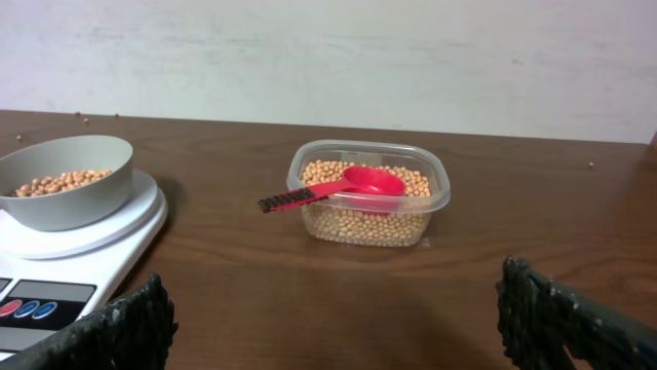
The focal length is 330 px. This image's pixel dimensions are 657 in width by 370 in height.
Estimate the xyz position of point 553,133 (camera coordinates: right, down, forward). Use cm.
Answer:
(41.0, -9.0, 59.3)

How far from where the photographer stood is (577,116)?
0.574m

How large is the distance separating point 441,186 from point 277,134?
0.336m

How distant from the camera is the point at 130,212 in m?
0.324

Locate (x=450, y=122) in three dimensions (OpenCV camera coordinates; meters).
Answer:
(0.223, -0.108, 0.595)

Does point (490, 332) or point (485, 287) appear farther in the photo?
point (485, 287)

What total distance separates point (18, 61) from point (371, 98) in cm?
62.3

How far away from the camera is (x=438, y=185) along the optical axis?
33.2cm

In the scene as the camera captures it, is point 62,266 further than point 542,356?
Yes

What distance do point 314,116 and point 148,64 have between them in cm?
30.0

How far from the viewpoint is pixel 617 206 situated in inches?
16.78

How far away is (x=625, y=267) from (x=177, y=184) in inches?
20.29

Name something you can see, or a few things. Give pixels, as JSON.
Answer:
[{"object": "bowl", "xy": [63, 182]}]

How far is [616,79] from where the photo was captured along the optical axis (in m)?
0.538

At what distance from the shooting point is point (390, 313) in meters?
0.281

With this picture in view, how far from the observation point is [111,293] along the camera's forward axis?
0.273m

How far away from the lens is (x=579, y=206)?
42.3 cm

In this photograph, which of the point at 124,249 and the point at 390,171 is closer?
the point at 124,249
